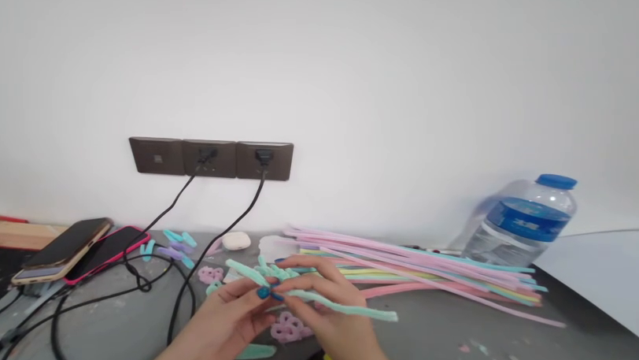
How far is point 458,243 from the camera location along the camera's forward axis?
54.8 centimetres

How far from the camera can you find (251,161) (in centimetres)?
36.3

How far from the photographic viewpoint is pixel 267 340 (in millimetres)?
318

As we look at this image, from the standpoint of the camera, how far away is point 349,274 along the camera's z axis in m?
0.419

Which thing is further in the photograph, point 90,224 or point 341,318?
point 90,224

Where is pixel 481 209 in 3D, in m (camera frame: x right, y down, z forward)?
(0.243, 0.060, 0.503)

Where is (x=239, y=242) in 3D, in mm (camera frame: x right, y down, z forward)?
(-145, 149, 429)

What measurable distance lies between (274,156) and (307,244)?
21.1 cm

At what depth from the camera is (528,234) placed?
445 millimetres

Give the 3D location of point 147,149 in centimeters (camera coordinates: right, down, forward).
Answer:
(-26.5, -6.2, 31.9)

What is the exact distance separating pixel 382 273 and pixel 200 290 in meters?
0.274

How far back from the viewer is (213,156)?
0.349 metres

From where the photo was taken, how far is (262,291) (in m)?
0.261

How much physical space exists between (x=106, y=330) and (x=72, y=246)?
22.4 cm

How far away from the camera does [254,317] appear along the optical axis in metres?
0.291

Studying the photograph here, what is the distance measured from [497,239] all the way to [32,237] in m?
0.816

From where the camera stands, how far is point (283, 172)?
14.94 inches

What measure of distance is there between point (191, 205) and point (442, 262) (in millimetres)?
414

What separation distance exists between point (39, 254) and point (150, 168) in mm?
305
